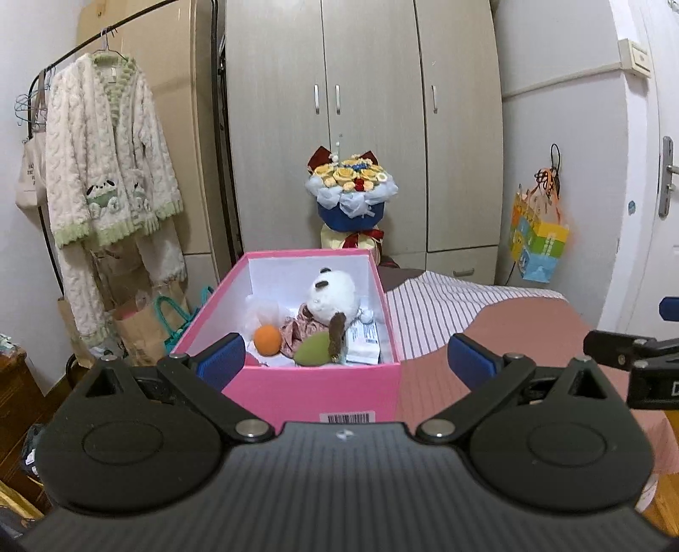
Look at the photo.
How far is the fuzzy white robe from where the picture was taken (centimetres)? Answer in JSON. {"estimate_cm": 74.3}
need width of the orange ball
Report lengths in centimetres. Answer in JSON. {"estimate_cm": 4.1}
Depth to the flower bouquet, please. Report lengths in centimetres. Answer in JSON. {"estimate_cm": 85.2}
